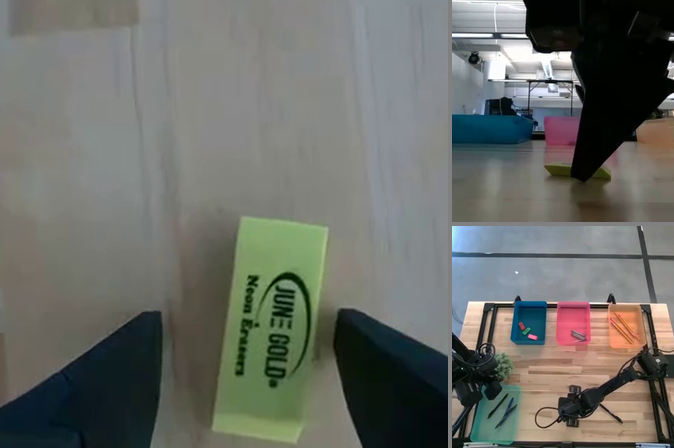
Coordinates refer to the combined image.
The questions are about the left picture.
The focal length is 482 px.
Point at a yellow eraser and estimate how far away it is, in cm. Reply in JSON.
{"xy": [271, 325], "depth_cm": 9.9}
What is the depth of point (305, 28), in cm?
10.9
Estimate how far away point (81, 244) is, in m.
0.109
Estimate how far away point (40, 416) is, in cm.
6.0
